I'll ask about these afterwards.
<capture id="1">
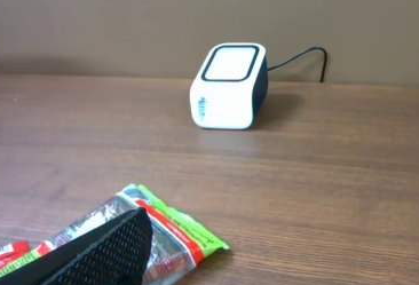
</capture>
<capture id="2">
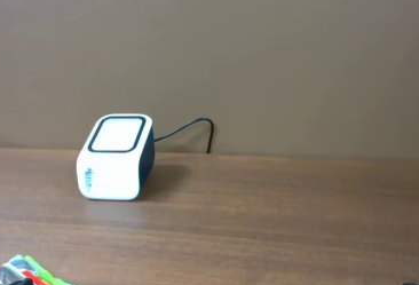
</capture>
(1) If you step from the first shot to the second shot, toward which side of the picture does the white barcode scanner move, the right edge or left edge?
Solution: left edge
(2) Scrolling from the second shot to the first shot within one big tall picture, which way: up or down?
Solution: down
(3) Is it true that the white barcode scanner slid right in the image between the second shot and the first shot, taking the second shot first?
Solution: yes
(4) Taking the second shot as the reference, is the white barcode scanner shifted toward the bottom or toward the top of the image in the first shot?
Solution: toward the top
